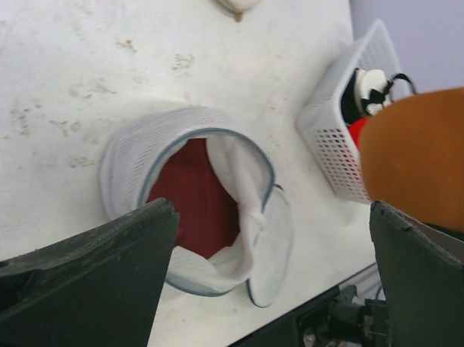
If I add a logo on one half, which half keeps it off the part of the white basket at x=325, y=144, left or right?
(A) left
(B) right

A

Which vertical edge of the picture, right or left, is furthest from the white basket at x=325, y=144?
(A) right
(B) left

B

